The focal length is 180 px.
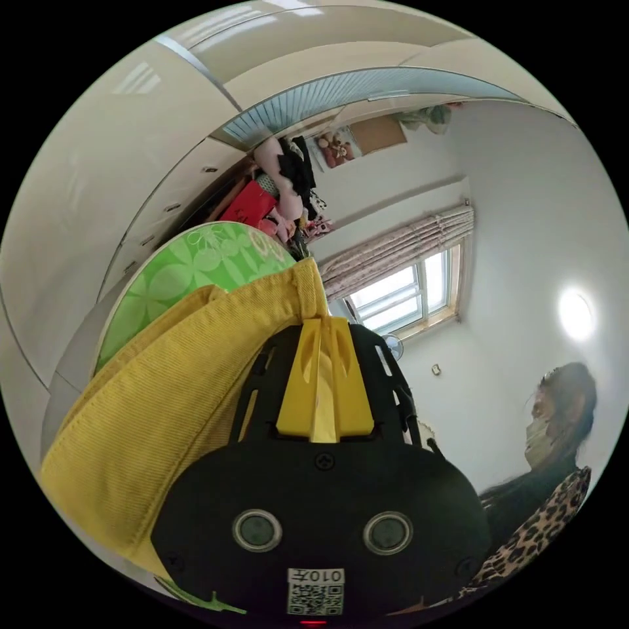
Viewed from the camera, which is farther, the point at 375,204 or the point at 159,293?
the point at 375,204

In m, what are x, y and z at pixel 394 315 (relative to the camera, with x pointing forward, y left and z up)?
(3.544, -1.595, 0.117)

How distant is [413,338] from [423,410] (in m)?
1.56

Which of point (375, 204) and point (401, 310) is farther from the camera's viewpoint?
point (401, 310)

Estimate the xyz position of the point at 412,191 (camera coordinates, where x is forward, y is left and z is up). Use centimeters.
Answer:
(172.7, -117.2, 157.7)

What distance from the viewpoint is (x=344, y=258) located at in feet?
6.74

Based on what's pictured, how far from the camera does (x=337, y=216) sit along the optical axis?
6.244ft

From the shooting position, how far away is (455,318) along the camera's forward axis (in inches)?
130.92

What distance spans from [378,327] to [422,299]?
1.07 meters

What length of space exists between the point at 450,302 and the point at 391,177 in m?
2.81

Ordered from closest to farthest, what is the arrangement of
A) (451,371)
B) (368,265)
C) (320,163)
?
1. (320,163)
2. (368,265)
3. (451,371)

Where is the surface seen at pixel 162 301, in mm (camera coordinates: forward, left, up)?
(134, 142, 19)

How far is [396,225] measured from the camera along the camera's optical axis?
193.9cm

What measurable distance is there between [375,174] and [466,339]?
11.150 feet

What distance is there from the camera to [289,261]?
657mm

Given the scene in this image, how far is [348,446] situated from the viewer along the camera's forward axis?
5.0 centimetres

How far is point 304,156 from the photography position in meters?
0.69

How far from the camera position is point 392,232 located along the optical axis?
1.95 metres

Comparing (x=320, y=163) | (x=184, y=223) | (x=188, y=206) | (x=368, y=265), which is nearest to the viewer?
(x=188, y=206)

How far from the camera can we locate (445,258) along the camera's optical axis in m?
2.61

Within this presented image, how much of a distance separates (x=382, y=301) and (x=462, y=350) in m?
1.94

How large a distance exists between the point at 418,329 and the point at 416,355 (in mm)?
561
